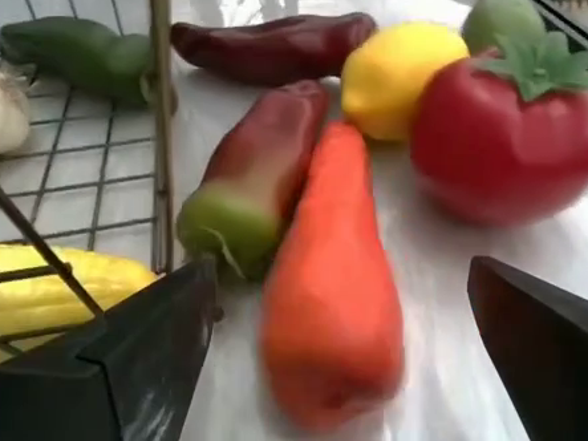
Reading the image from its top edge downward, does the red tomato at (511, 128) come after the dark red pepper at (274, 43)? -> yes
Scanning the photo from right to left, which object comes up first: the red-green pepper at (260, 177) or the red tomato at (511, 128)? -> the red tomato
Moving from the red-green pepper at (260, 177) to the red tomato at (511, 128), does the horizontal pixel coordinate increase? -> yes
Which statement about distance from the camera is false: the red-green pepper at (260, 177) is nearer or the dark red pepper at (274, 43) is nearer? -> the dark red pepper is nearer
